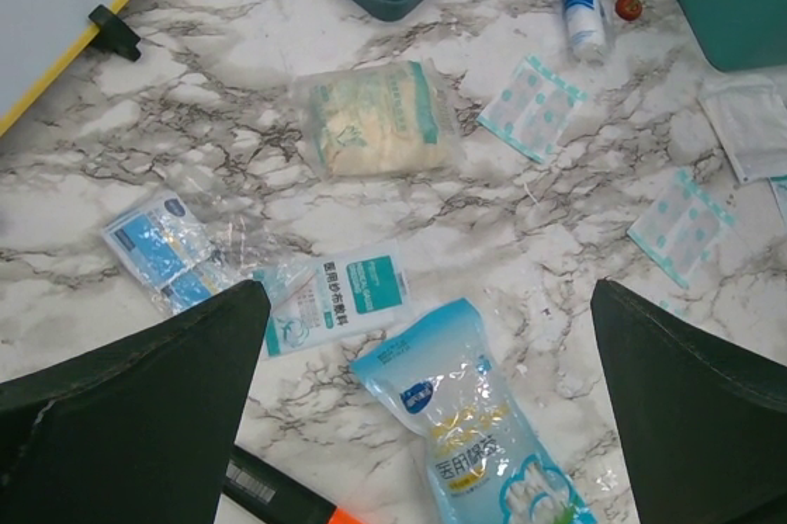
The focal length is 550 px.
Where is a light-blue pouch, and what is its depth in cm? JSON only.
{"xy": [508, 500], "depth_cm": 33.4}
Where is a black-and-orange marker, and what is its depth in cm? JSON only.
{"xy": [298, 512], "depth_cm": 31.3}
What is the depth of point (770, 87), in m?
0.534
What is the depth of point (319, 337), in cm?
36.3
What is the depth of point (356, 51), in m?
0.448
